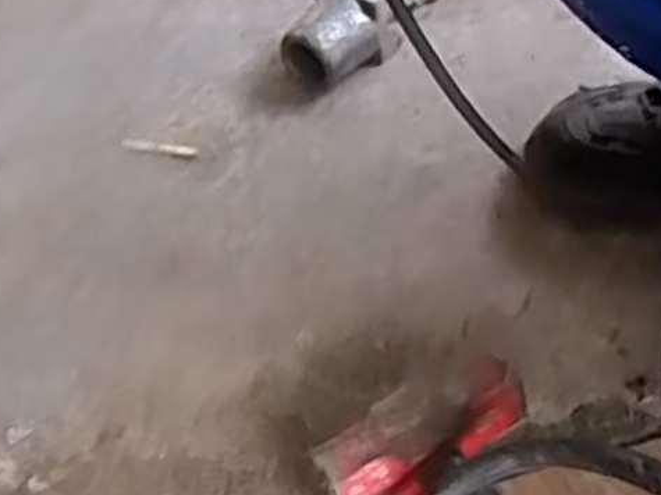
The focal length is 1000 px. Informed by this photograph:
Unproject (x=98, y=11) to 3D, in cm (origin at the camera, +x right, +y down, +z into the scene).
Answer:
(-18.4, -18.7, 80.3)

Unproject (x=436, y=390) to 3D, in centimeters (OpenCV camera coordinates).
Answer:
(5.1, 6.9, 47.9)

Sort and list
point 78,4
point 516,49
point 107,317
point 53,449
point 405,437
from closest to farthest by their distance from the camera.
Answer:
1. point 405,437
2. point 53,449
3. point 107,317
4. point 516,49
5. point 78,4

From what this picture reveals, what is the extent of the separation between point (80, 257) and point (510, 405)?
0.28 meters

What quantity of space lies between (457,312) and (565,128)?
0.423 feet

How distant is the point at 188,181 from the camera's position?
2.156 feet

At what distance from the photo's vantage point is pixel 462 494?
1.440ft

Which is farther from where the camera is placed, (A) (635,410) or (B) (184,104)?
(B) (184,104)

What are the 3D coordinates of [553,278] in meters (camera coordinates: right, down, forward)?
(0.128, 0.018, 0.566)

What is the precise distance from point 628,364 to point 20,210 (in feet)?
1.28

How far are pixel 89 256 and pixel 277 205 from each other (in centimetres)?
11.9

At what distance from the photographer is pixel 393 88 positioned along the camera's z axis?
700 millimetres

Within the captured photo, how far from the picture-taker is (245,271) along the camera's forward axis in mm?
595

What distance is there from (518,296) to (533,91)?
187 millimetres

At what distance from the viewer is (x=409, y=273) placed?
582 mm

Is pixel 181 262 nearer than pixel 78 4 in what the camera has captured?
Yes

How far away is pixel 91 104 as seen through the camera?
72.1cm

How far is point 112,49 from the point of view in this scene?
0.76m

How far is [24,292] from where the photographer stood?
599mm

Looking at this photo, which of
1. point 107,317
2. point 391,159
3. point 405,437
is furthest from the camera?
point 391,159

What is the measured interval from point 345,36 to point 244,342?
0.24 meters

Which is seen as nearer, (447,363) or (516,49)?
(447,363)

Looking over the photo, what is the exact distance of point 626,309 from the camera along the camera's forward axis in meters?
0.55
